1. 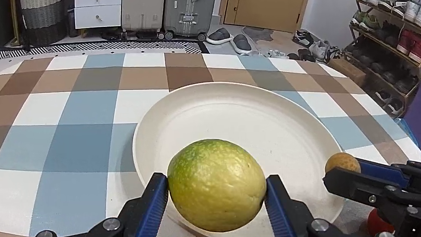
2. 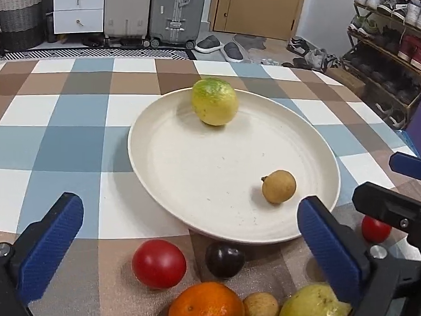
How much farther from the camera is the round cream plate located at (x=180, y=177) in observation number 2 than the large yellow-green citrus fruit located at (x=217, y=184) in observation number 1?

4.6 inches

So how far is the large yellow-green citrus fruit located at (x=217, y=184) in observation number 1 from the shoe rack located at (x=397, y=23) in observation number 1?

68.8 inches

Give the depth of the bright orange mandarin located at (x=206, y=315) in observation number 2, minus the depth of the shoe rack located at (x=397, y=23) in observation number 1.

-41.2 inches

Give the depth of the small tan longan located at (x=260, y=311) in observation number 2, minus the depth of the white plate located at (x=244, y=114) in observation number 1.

-6.4 inches

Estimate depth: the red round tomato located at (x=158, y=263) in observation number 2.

5.0 inches

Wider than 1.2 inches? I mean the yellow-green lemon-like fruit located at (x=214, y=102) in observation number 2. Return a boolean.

True

